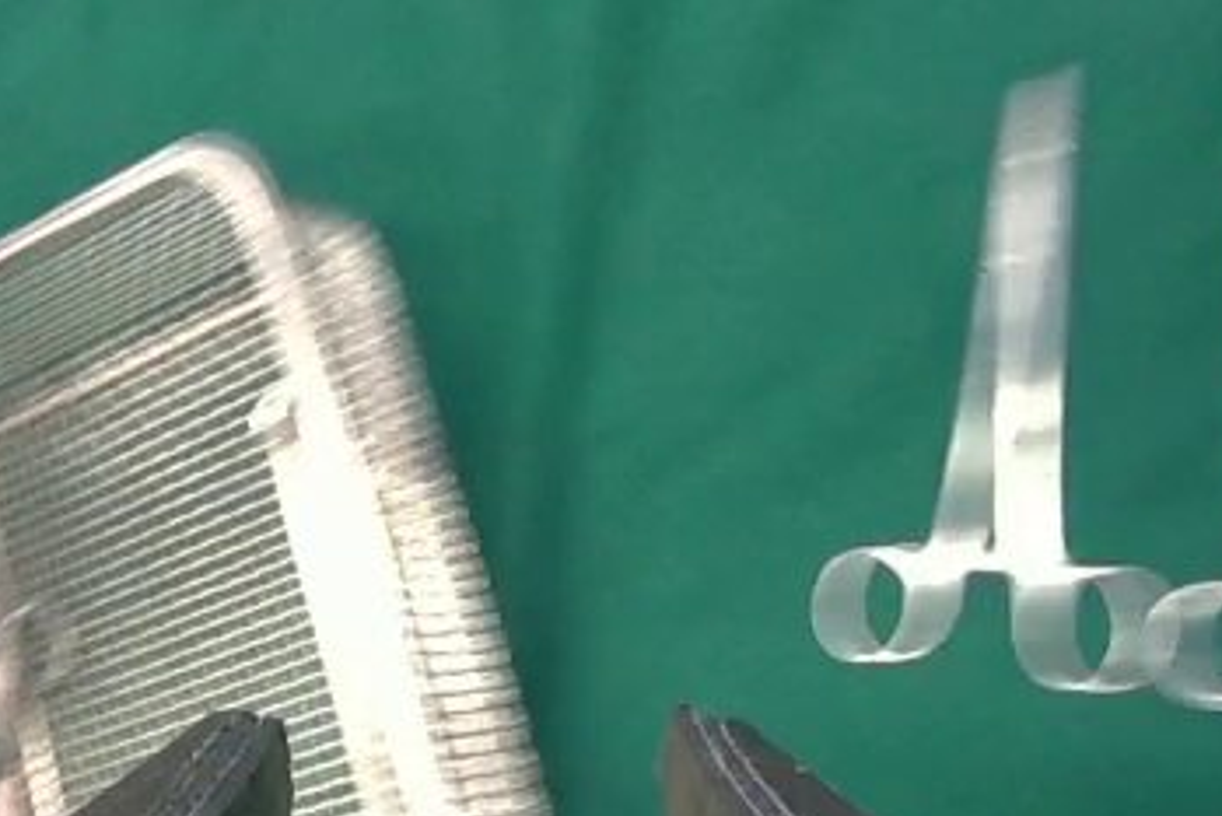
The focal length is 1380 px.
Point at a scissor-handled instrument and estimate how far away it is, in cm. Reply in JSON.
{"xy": [999, 520], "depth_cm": 32.0}
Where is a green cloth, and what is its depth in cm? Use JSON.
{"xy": [660, 40], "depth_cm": 36.0}
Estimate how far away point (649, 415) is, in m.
0.357
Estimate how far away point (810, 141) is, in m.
0.342
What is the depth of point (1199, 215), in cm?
30.4
